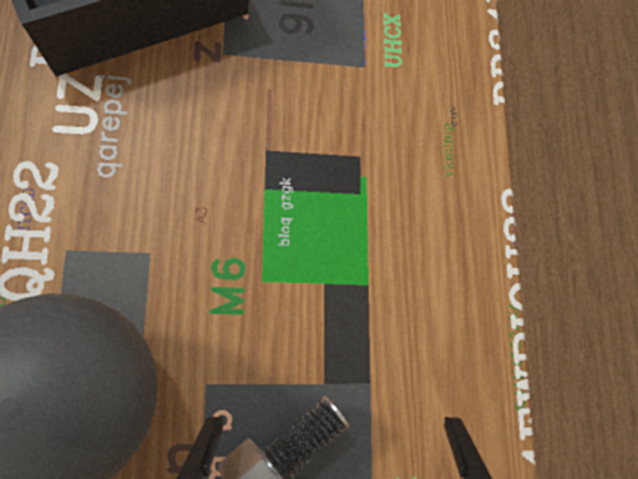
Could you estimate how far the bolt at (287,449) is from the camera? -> 19.1 centimeters
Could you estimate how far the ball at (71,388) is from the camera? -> 14.3 centimeters
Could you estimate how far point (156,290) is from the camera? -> 21.4 centimeters
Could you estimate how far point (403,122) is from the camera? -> 24.9 centimeters
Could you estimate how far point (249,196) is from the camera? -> 22.9 centimeters
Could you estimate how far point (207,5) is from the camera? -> 23.0 centimeters
